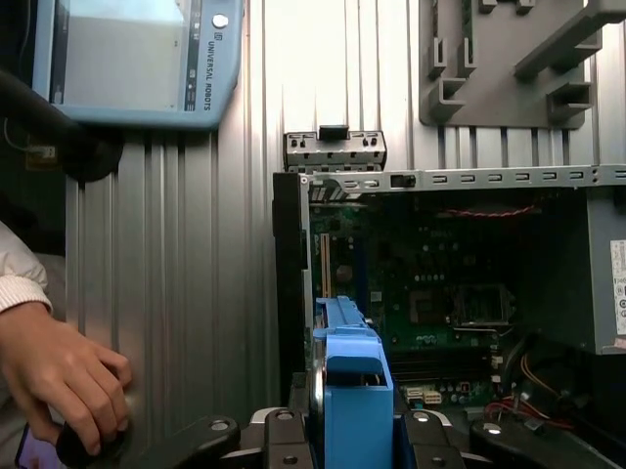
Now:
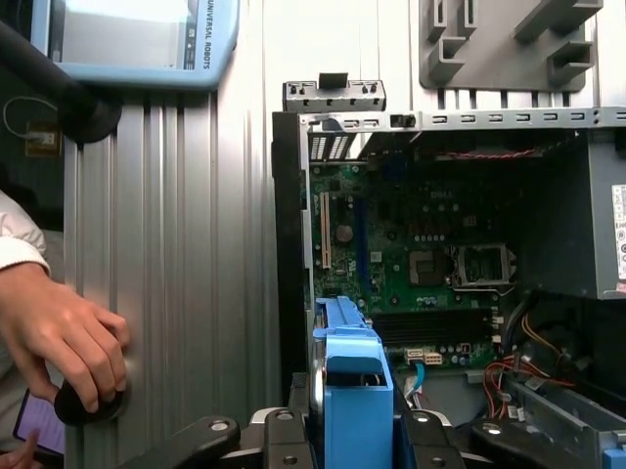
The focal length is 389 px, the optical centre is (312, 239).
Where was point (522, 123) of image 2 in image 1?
[522, 182]
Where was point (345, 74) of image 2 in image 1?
[346, 128]
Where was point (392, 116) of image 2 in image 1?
[393, 176]
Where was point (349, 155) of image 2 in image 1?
[349, 196]
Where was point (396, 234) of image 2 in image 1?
[396, 273]
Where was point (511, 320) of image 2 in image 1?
[510, 359]
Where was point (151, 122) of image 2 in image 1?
[152, 160]
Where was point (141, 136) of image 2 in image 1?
[142, 174]
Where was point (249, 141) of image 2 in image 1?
[250, 179]
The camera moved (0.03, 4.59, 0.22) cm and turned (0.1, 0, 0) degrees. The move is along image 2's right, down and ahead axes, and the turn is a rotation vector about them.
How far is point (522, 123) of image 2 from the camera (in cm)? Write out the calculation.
Same point in image 1: (522, 182)
Lens distortion: small
With the camera's turn undone = (522, 182) rotated by (-0.1, 0, 0) degrees = (522, 183)
Disparity in y = 183 − 123 = 60 px
Pixels from centre = 183 − 239 = -56 px
Depth = (focal length × move down − pixels from centre × move ahead) ÷ disparity = (389 × 4.59 − (-56) × 0.22) ÷ 60 = (1785.51 − (-12.32)) ÷ 60 = 1797.83 ÷ 60 = 30.0 cm
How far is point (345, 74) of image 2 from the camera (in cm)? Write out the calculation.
Same point in image 1: (346, 128)
Lens distortion: small
With the camera's turn undone = (346, 128) rotated by (-0.1, 0, 0) degrees = (346, 129)
Disparity in y = 129 − 74 = 55 px
Pixels from centre = 129 − 239 = -110 px
Depth = (focal length × move down − pixels from centre × move ahead) ÷ disparity = (389 × 4.59 − (-110) × 0.22) ÷ 55 = (1785.51 − (-24.2)) ÷ 55 = 1809.71 ÷ 55 = 32.9 cm
